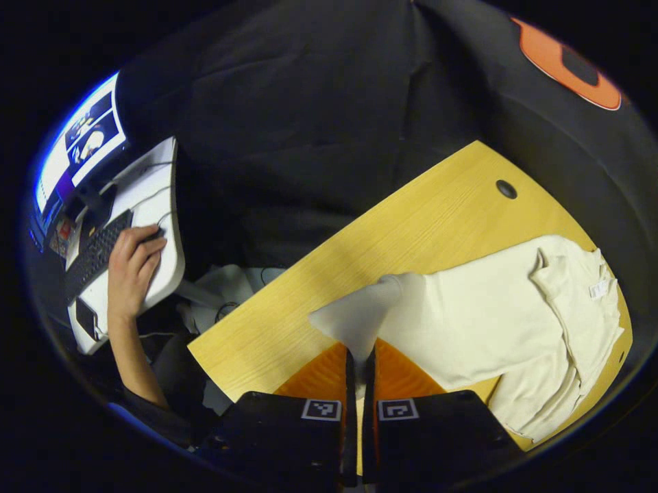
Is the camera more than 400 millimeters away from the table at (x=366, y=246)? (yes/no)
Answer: No
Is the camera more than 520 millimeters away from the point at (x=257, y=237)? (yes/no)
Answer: Yes
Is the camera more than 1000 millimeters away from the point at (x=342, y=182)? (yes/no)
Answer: No
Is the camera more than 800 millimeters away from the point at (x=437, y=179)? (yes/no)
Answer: No
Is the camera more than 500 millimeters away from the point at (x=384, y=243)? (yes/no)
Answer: No
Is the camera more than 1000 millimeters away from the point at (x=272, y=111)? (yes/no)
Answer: No
